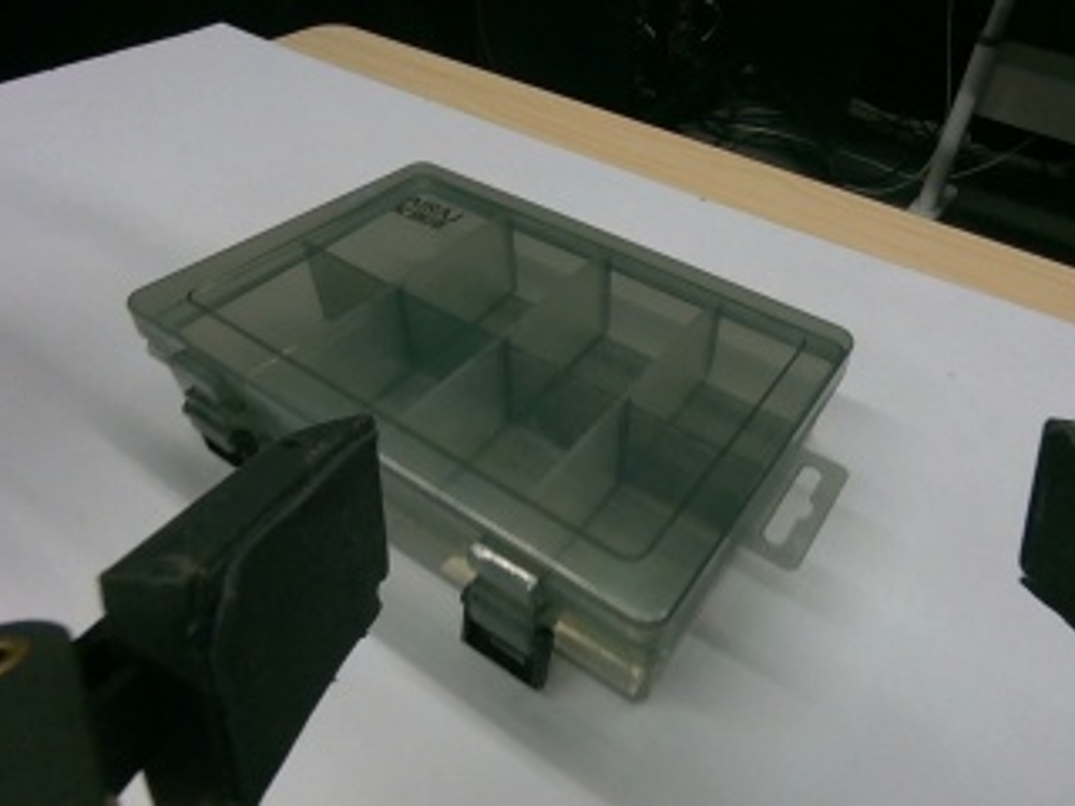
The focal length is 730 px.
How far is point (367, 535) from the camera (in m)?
0.083
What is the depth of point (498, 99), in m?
0.514
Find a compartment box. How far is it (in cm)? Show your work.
Location: (592, 391)
Edges: (151, 286), (801, 553)
Apparent size = √((801 − 151)² + (553 − 286)²) = 703 px
True size ≈ 21.9 cm
Depth = focal length × true size / apparent size = 730 × 21.9 / 703 = 22.7 cm
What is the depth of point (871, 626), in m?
0.220
